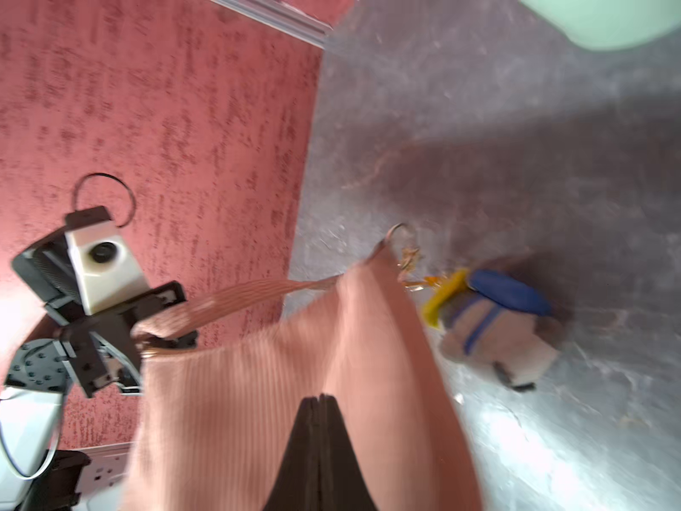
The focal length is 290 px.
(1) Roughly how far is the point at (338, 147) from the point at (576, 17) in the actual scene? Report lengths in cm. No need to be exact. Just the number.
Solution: 38
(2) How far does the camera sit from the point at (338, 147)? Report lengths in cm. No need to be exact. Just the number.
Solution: 52
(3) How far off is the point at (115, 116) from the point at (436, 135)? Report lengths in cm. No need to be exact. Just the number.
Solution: 61
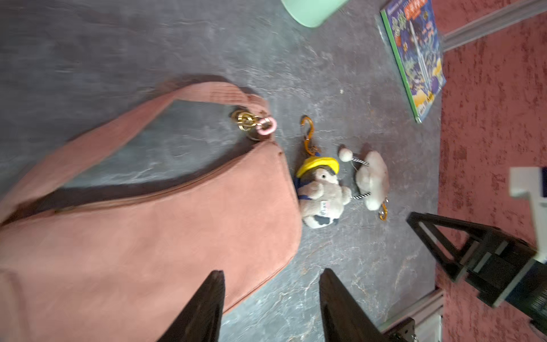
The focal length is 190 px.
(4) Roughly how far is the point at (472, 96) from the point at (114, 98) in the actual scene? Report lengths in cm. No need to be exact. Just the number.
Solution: 85
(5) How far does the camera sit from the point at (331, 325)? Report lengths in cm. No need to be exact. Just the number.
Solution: 8
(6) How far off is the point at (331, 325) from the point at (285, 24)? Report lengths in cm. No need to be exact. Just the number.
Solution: 31
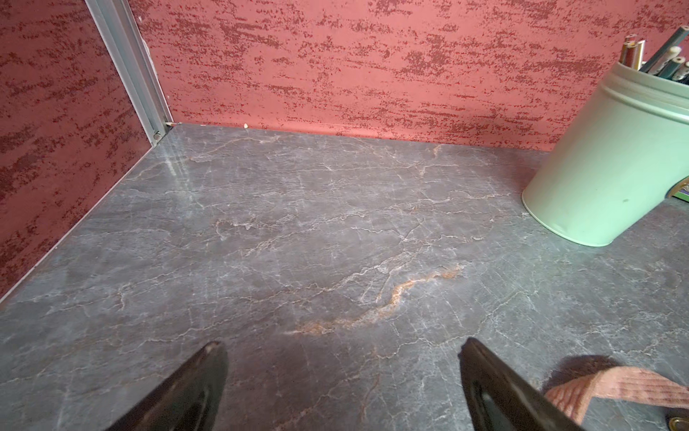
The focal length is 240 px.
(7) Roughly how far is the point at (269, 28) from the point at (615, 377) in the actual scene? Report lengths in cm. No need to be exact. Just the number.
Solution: 49
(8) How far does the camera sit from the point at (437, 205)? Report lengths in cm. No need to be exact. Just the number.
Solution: 31
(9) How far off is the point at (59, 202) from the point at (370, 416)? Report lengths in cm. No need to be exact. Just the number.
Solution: 38
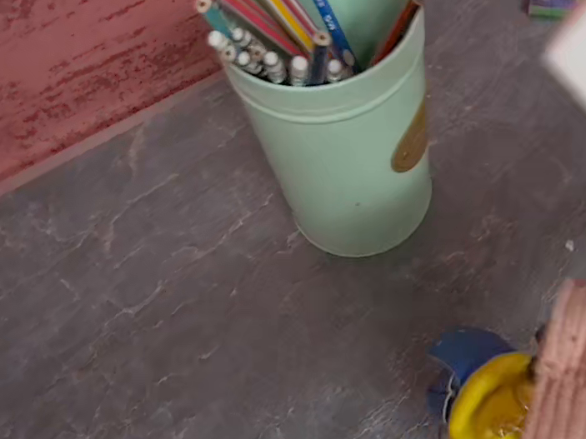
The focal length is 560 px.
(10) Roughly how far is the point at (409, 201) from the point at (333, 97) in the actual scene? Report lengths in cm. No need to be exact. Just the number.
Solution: 12
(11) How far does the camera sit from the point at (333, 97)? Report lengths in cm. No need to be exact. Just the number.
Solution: 27
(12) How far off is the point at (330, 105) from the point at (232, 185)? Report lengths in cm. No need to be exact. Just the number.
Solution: 19
